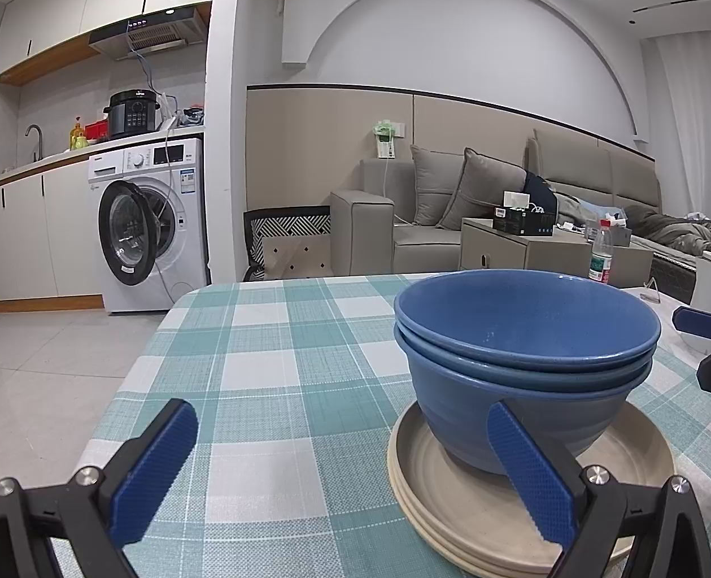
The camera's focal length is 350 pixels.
### Distance from camera to the point at <121, 389>: does it exceed 40 cm?
A. Yes
B. No
B.

### What is the distance between the camera and the point at <277, 514>?
A. 17.4 cm
B. 11.5 cm
A.

### Is the distance from the camera to the point at <270, 13> greater than the distance to the point at <561, 83>?
A. No
B. Yes
A.

### In terms of depth, which comes first from the camera: the point at <367, 72> or the point at <603, 507>?
A. the point at <367, 72>
B. the point at <603, 507>
B.

